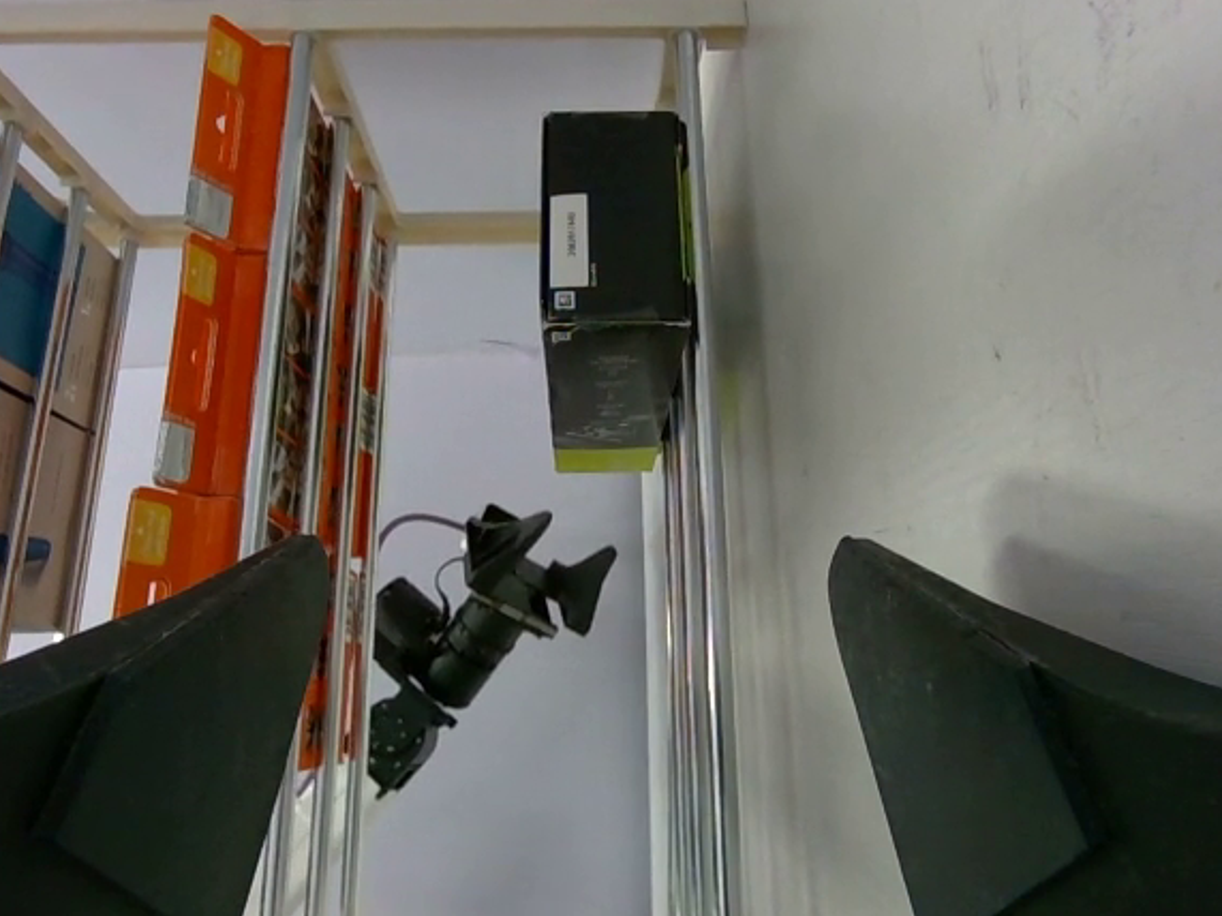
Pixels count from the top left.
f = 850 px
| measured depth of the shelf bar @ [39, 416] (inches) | 17.0 |
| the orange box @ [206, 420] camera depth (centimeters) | 31.0 |
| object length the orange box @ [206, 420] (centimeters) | 9.7 |
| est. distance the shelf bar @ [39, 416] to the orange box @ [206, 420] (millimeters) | 186 |
